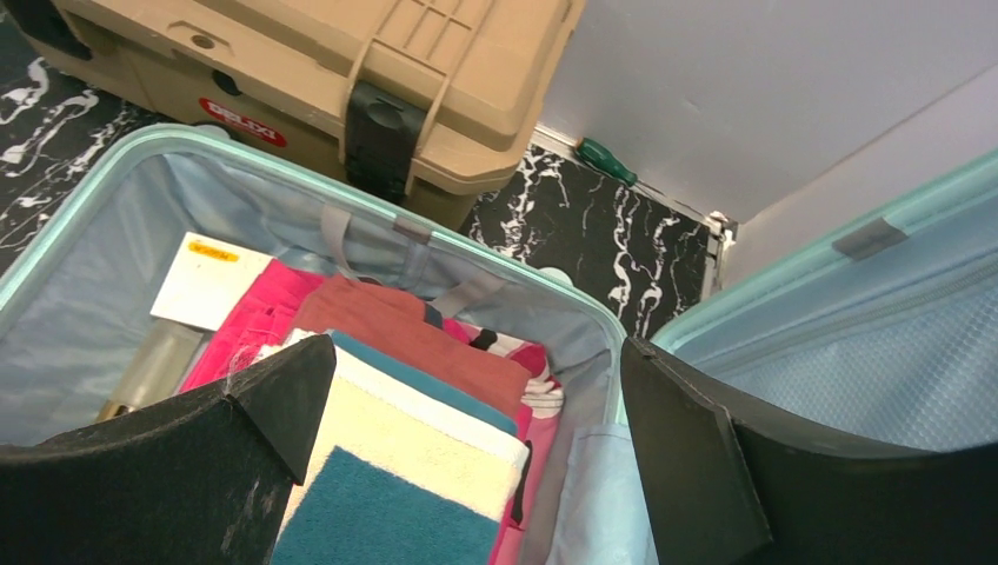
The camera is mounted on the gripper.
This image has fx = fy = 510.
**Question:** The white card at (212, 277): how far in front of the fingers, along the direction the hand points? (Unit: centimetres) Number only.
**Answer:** 20.2

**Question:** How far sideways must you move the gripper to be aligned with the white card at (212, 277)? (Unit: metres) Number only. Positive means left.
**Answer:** 0.232

